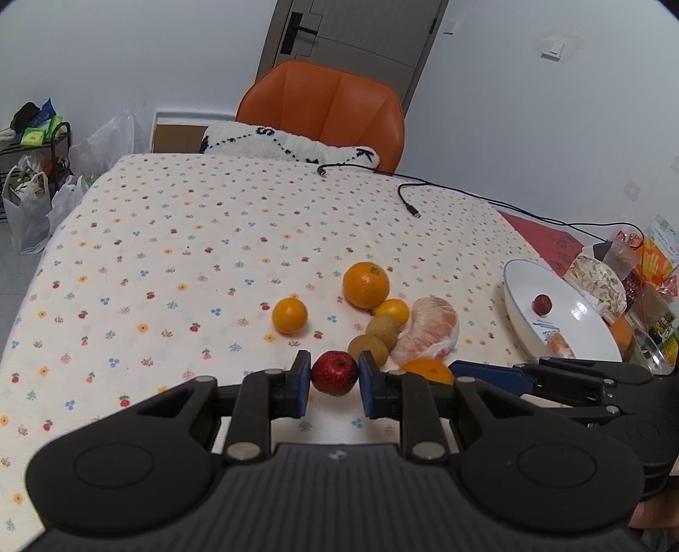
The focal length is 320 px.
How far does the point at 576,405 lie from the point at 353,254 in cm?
24.6

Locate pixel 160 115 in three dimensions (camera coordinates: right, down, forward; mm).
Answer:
(-902, -854, 1256)

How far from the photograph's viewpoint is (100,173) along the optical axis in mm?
1087

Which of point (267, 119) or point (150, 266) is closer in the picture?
point (150, 266)

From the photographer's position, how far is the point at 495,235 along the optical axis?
509 millimetres

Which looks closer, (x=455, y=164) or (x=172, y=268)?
(x=172, y=268)

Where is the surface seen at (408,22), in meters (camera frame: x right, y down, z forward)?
(0.394, -1.438, 1.261)

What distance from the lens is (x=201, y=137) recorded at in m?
1.33

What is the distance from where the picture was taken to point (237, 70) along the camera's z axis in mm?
1252

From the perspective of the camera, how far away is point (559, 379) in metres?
0.15

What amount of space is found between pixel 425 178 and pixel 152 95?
4.857ft

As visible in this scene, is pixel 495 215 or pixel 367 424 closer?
pixel 367 424

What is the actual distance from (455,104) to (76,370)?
1.66 meters

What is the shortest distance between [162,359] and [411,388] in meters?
0.15

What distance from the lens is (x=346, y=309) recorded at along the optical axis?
0.26 metres

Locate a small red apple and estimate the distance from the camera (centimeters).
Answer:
(334, 373), 14.0 centimeters

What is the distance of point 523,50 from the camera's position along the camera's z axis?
2.841ft

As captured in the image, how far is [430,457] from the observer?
5.8cm
